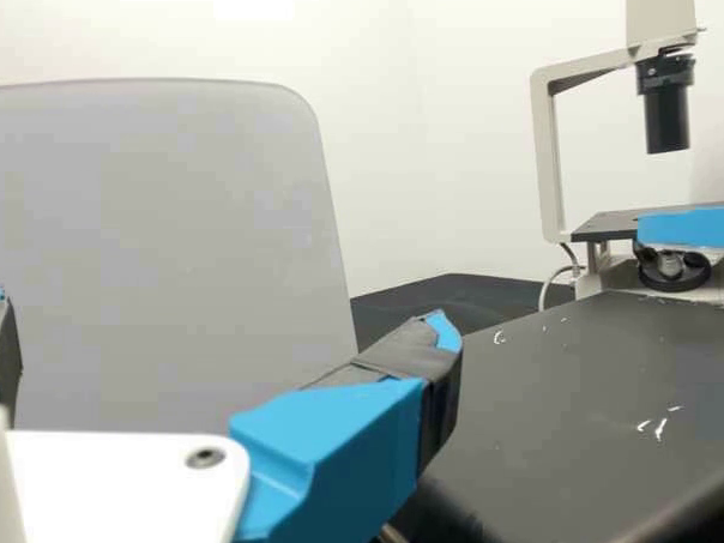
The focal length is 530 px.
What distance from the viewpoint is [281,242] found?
0.377 metres

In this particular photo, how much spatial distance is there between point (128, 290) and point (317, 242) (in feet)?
0.428

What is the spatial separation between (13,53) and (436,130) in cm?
74.1

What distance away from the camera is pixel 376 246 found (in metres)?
1.107

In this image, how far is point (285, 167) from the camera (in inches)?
14.92

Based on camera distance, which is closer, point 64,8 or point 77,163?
point 77,163

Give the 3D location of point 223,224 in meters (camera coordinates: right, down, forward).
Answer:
(-0.092, -0.031, 0.355)

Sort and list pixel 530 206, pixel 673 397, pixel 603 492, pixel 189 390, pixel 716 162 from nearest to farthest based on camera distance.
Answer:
pixel 603 492, pixel 673 397, pixel 189 390, pixel 716 162, pixel 530 206

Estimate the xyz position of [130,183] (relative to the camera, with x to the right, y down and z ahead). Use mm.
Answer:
(-140, -53, 326)

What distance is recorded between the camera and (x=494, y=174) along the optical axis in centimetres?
102.7

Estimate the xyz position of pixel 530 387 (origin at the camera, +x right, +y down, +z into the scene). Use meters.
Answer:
(0.094, 0.065, 0.302)

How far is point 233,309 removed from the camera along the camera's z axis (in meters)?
0.359

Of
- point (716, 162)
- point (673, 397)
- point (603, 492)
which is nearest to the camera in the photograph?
point (603, 492)

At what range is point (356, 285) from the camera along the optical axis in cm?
108.6

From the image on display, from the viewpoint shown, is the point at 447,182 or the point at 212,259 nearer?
the point at 212,259

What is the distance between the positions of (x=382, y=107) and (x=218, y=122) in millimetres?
798

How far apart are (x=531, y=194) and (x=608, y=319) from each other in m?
0.611

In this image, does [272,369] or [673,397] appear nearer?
[673,397]

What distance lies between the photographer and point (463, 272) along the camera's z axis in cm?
113.8

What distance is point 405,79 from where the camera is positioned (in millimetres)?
1126

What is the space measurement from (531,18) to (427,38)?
25.2 cm

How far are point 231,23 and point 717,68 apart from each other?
748 millimetres

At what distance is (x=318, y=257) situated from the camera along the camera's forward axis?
0.394 m
